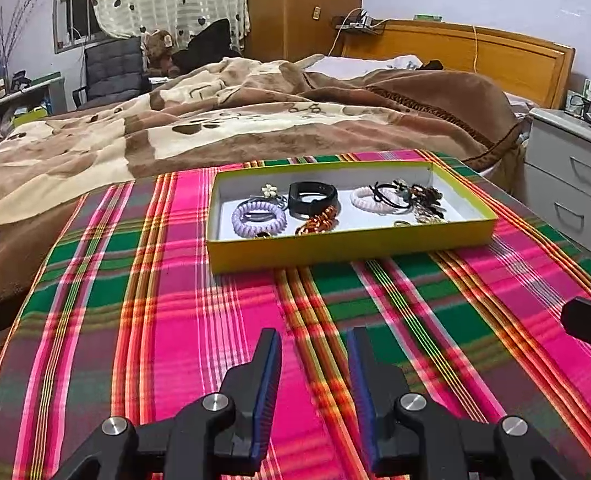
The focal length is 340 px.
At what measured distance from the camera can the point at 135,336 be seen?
0.223 metres

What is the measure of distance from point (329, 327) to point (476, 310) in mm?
121

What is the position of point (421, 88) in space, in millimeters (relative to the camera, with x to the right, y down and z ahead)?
(394, -489, 952)

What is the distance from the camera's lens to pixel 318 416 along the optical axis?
174 millimetres

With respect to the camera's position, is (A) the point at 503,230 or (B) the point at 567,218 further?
(B) the point at 567,218

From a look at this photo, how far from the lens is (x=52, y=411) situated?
160 millimetres

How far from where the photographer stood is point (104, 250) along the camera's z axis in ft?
1.025

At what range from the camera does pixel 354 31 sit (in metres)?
1.803

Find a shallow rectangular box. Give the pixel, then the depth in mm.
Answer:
[348,245], 285 mm

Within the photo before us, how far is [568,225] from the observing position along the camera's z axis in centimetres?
72.8

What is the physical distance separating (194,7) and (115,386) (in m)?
2.785

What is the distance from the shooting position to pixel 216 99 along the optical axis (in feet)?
3.550

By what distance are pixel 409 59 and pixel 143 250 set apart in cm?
164.7

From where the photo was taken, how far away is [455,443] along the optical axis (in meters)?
0.058

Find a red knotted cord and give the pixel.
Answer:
(318,223)

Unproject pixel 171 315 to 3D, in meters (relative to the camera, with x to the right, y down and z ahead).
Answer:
(-0.095, 0.056, 0.241)

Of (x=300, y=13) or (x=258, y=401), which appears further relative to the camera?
(x=300, y=13)

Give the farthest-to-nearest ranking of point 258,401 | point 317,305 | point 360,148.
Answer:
point 360,148 → point 317,305 → point 258,401

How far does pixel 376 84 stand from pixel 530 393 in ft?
3.598

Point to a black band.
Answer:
[313,196]
